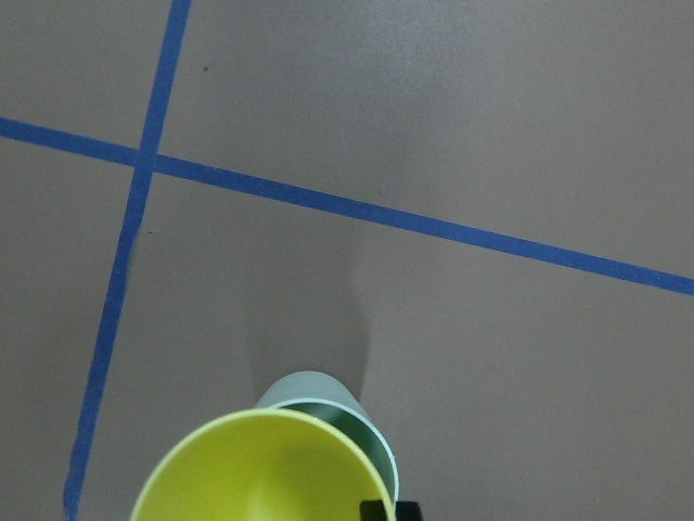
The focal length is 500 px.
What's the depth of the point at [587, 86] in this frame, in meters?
0.296 meters.

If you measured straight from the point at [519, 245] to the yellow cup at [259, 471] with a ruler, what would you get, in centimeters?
19.2 centimeters.

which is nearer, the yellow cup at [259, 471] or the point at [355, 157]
The yellow cup at [259, 471].

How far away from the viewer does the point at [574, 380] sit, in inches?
12.0 inches.

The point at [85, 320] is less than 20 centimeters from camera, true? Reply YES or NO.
NO.

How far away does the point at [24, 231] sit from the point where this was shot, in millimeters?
274 millimeters.

